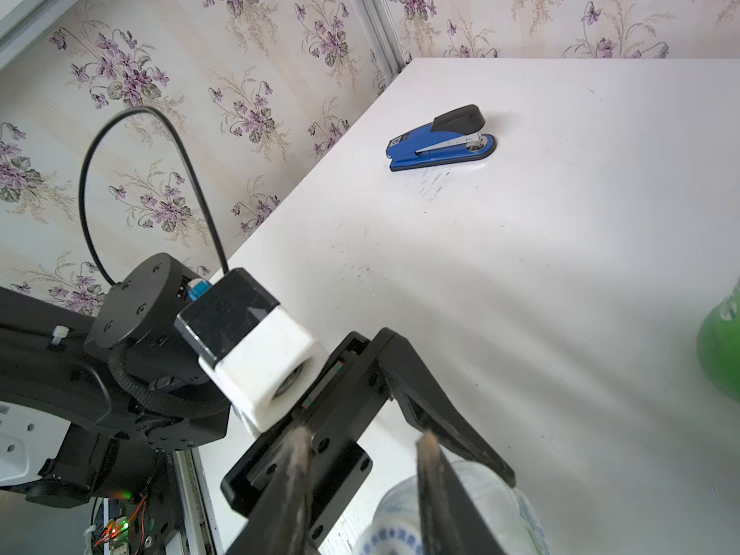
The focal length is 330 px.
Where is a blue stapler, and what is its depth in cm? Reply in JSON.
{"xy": [450, 140], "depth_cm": 44.3}
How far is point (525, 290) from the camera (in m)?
0.320
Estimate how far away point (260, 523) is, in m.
0.064
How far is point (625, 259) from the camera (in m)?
0.291
